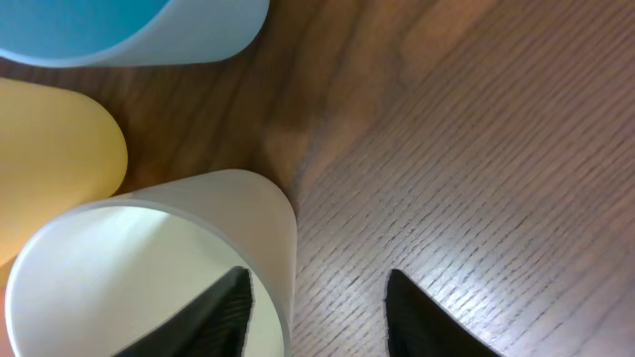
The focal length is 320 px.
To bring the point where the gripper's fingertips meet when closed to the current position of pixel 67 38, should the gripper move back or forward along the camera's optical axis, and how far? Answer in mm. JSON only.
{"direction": "back", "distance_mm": 18}

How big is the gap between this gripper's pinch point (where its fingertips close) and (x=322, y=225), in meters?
0.065

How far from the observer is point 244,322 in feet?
0.310

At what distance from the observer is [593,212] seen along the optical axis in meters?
0.147

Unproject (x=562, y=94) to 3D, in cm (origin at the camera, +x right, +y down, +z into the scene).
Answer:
(10.6, -3.5, 13.6)

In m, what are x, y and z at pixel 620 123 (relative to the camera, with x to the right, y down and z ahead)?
(0.131, -0.023, 0.137)

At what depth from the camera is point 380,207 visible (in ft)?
0.507

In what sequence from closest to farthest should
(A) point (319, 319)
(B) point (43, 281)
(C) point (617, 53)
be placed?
1. (B) point (43, 281)
2. (C) point (617, 53)
3. (A) point (319, 319)

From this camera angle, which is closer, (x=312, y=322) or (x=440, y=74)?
(x=440, y=74)

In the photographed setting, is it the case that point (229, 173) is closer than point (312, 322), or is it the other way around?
point (229, 173)

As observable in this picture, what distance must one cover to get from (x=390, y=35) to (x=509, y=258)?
0.391 feet

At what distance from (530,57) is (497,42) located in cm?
1.5

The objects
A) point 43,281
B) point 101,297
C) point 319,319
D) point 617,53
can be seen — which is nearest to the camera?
point 43,281

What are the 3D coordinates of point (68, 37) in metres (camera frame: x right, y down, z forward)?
(-0.059, -0.034, 0.077)

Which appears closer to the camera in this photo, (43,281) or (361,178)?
(43,281)

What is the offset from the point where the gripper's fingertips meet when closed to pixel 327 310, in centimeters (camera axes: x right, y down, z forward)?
(0.7, 3.6, 7.5)

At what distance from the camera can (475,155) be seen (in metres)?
0.145

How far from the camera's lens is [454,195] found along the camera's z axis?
0.150m

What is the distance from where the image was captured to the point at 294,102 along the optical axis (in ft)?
0.481

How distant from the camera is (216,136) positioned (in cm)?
15.3

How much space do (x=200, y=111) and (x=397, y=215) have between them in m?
0.106

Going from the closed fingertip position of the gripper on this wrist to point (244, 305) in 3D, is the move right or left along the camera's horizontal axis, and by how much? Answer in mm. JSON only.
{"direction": "left", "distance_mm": 20}

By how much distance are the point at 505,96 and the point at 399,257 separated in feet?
0.287

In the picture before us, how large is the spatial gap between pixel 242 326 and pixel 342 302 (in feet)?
0.282

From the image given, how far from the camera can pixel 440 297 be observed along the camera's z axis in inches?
6.40

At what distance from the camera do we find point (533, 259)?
15.4cm
